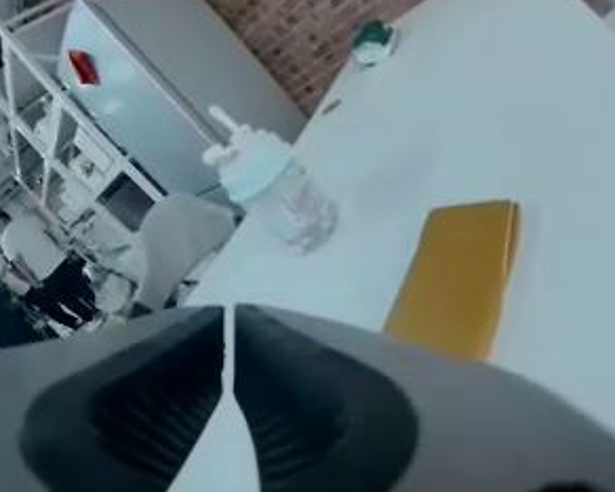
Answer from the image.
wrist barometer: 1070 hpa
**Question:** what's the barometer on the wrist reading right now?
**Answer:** it's reading 1070 hpa.

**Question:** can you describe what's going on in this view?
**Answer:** a dark two-fingered gripper is over a white table, with a flat mustard-colored object and a clear drink container with a pale blue top on it. a small green and white item sits farther back near the wall. the view is tilted, and there's a cabinet, a chair, some shelving and a person off to the left.

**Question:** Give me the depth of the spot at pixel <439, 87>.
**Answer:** 46.9 cm

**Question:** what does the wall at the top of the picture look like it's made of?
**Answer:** it looks like it's made of reddish-brown bricks.

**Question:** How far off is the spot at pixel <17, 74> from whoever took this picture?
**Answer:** 111.6 cm

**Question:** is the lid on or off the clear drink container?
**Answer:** the lid is on

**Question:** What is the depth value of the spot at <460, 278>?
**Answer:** 23.5 cm

